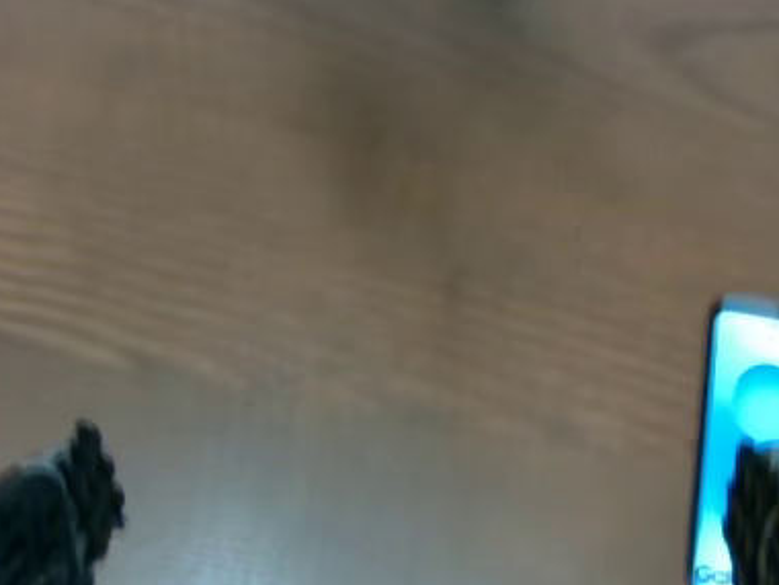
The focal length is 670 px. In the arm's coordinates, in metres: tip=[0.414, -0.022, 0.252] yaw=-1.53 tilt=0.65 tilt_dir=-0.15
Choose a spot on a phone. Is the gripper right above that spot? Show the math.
Phone: pixel (769, 384)
Spot straight below the gripper: (353, 404)
Offset right in the image ≈ 0.234 m
Offset up in the image ≈ 0.011 m
Image right, in the arm's axes = (cos(yaw), sin(yaw)) = (cos(-1.53), sin(-1.53)) = (0.041, -0.999)
Image up, in the arm's axes = (-sin(yaw), cos(yaw)) = (0.999, 0.041)
Move = offset right × image right + offset up × image up = 0.234 × (0.041, -0.999) + 0.011 × (0.999, 0.041) = (0.021, -0.233) m
New position = tip + move = (0.414, -0.022) + (0.021, -0.233) = (0.435, -0.255) m
Distance to move = √(0.021² + (-0.233)²) = 0.234 m
Lined up (within 0.02 m)? 0.234 ≥ 0.02, so no
